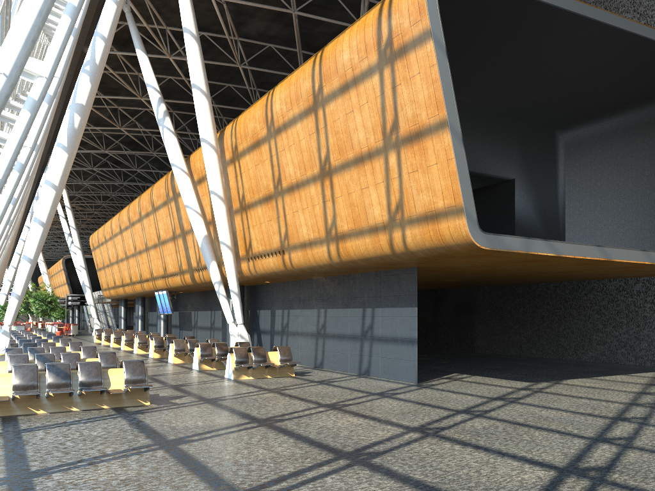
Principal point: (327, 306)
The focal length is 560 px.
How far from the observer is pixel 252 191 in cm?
1787

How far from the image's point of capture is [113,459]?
6.90m

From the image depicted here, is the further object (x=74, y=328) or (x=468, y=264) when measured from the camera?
(x=74, y=328)

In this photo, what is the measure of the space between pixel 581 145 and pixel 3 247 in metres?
19.2

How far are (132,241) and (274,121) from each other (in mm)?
19664

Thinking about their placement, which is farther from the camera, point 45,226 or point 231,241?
point 231,241

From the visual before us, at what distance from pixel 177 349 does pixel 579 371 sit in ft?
45.3

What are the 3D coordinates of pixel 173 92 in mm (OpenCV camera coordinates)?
(-10933, -15239, 40079)

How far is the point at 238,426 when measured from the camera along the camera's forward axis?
352 inches

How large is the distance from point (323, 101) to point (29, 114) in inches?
353

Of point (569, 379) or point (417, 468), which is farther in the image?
point (569, 379)

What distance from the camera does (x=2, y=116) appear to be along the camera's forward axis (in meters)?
10.1

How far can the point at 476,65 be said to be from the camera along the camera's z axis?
14882 millimetres

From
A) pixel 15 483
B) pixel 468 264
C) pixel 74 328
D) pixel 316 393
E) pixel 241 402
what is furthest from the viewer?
pixel 74 328

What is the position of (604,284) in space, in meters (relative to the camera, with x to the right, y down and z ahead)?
(10.56, -0.83, 21.47)

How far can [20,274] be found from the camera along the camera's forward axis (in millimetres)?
16567

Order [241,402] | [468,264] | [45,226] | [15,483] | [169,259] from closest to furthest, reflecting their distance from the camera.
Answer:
[15,483] < [241,402] < [468,264] < [45,226] < [169,259]

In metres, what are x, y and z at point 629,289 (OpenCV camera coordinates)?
(11.04, -0.64, 20.65)

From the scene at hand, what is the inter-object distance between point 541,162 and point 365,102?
10.9 meters

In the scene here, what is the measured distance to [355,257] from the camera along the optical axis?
552 inches

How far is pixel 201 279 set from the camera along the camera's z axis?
24069mm

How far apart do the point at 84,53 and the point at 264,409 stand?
24262mm

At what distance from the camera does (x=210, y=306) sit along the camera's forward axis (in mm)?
28484
